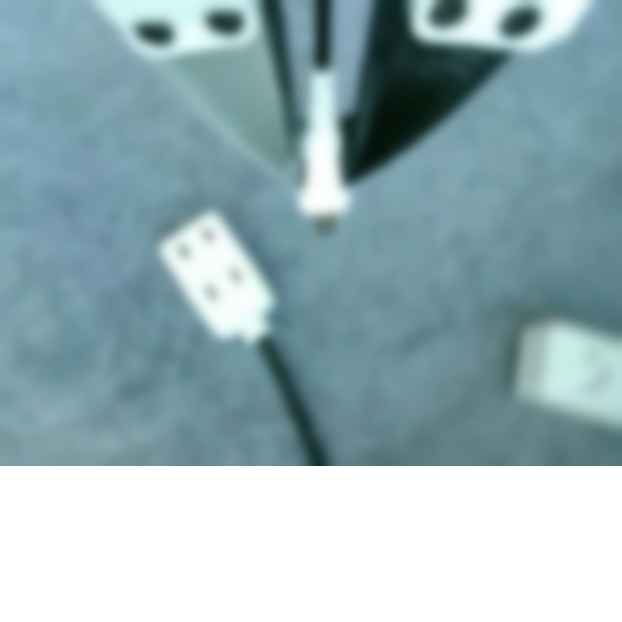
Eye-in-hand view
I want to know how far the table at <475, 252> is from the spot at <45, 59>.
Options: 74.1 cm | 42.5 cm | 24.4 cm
24.4 cm

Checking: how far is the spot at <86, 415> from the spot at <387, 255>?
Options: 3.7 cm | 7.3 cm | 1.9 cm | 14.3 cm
14.3 cm

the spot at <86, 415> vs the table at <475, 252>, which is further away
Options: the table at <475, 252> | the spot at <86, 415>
the table at <475, 252>

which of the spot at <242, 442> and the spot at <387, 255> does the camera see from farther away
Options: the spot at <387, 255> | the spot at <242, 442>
the spot at <387, 255>

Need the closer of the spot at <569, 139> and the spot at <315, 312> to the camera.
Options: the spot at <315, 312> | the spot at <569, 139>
the spot at <315, 312>

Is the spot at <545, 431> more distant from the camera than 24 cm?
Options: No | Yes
No

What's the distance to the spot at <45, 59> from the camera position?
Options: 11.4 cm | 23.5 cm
23.5 cm

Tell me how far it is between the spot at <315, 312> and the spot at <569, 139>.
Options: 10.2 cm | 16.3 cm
16.3 cm

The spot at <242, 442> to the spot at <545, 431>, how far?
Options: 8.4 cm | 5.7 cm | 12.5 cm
12.5 cm

